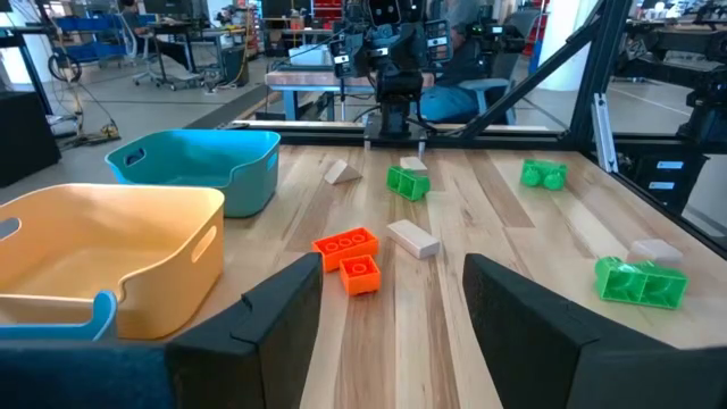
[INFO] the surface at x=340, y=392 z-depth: 0.26 m
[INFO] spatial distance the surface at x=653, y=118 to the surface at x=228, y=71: 4.29 m
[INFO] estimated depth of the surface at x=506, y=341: 0.08 m
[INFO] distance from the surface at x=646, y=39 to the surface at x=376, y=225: 0.62 m
